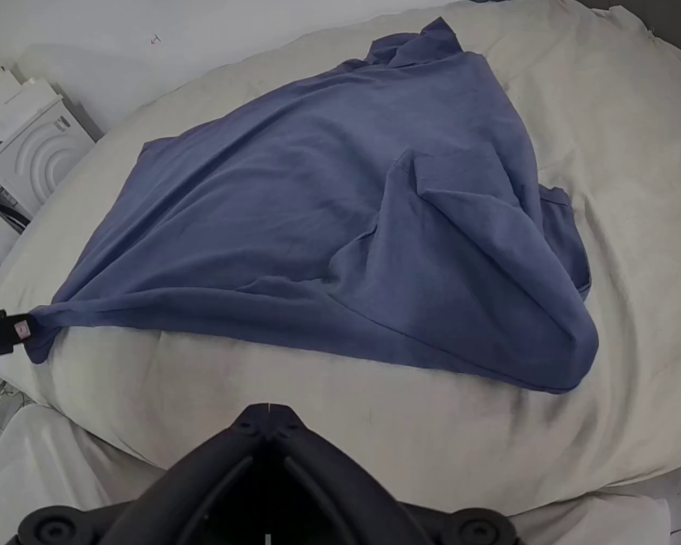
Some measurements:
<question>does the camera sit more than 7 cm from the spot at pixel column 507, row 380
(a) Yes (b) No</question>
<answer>(a) Yes</answer>
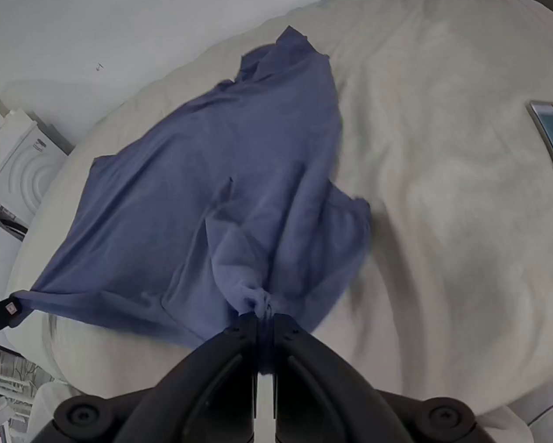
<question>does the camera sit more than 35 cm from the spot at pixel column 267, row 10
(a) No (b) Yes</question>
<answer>(b) Yes</answer>
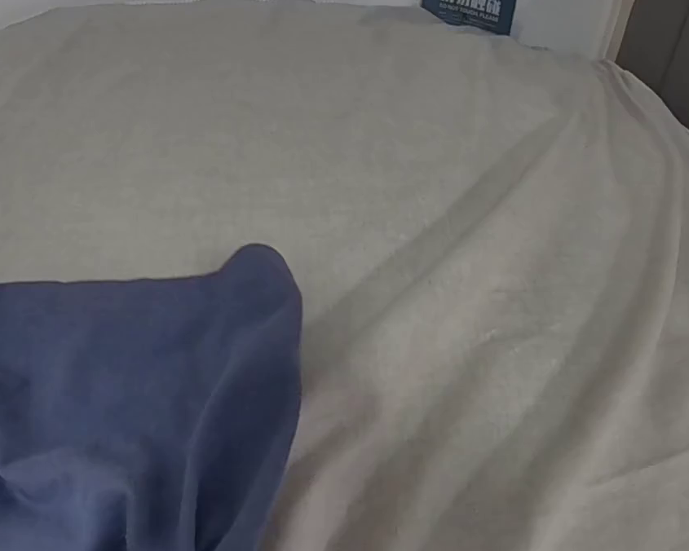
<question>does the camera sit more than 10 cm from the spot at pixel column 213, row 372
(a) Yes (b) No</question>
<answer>(a) Yes</answer>
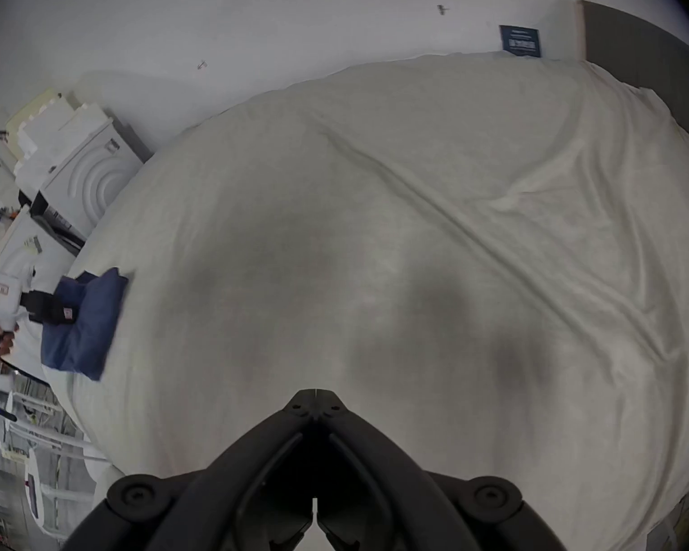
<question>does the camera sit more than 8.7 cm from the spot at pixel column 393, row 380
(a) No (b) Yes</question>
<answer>(b) Yes</answer>
